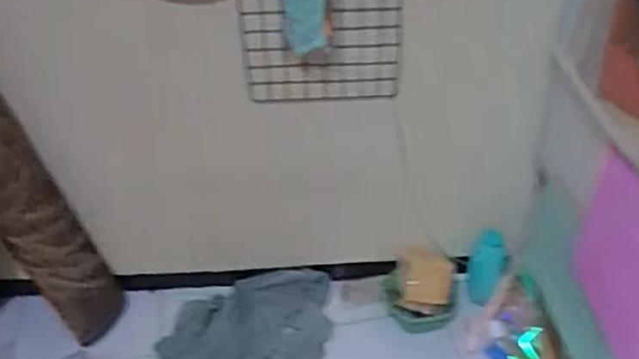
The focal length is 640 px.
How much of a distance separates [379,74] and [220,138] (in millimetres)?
424

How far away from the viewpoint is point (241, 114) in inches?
59.44

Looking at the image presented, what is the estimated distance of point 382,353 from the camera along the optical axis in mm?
1656

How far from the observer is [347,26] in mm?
1320

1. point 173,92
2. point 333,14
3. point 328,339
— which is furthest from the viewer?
point 328,339

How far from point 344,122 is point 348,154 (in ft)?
0.410

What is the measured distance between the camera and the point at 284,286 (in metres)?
1.764

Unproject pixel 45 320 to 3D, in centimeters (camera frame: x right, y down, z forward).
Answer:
(-71.4, 36.8, 168.6)

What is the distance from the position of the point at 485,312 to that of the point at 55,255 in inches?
43.34

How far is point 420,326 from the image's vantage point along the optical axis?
1680 millimetres

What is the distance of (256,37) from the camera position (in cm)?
132.1

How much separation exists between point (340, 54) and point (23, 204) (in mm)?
736

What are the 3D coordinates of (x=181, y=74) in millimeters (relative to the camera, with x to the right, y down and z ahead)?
(-304, -231, 1448)

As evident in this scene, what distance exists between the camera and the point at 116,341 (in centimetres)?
166.8

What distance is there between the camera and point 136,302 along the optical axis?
1765 mm

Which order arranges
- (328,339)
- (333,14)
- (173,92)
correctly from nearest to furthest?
1. (333,14)
2. (173,92)
3. (328,339)

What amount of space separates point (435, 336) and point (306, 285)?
383 mm

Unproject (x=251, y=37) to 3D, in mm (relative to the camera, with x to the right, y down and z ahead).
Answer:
(-136, -289, 1329)

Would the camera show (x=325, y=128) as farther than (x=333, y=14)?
Yes

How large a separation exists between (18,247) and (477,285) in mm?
1182

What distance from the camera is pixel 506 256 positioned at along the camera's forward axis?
1.719 meters

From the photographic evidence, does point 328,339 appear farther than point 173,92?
Yes

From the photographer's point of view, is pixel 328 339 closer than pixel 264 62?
No
